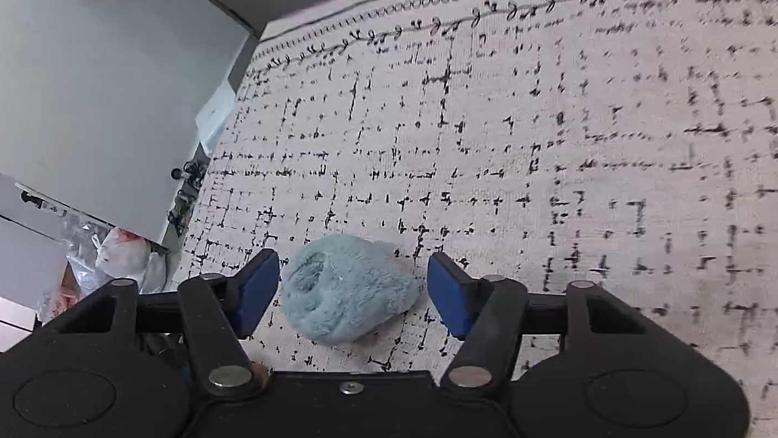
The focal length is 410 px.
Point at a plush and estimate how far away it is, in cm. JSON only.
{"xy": [348, 301], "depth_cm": 24.2}
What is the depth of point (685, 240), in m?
0.165
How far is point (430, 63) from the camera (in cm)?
34.4
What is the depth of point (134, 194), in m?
1.254
